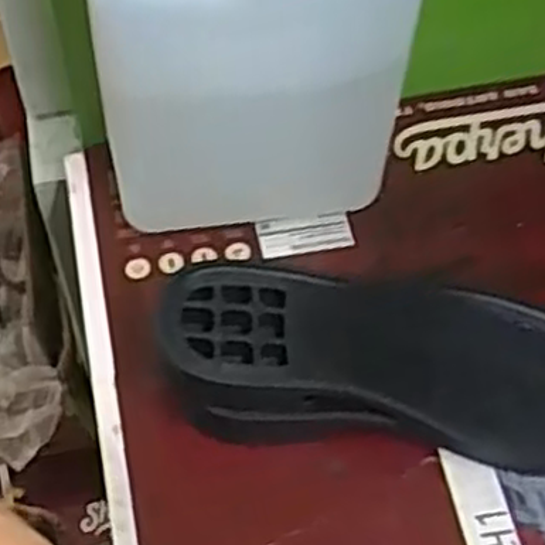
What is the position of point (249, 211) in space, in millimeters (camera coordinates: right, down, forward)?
(-12, -29, 490)

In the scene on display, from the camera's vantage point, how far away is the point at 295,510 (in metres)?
0.417

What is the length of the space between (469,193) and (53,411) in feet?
2.144

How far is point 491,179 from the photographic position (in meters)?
0.534

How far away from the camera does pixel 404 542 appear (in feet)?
1.353

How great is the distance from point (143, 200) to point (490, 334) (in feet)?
0.564

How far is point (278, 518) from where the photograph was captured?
414mm

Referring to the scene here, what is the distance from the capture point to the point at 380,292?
1.473 ft

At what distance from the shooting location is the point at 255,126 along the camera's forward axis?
43.2 cm

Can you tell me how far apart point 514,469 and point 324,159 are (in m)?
0.162

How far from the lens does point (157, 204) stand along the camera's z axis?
0.478 metres

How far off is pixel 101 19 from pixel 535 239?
25.0 centimetres

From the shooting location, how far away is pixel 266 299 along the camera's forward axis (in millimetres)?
425

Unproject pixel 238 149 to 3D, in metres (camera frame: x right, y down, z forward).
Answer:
(-0.016, -0.054, 0.446)

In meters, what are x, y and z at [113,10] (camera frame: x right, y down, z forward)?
(-0.060, -0.097, 0.374)

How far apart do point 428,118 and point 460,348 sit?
0.156 m

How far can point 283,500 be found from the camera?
1.376ft

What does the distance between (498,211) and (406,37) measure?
0.469 feet
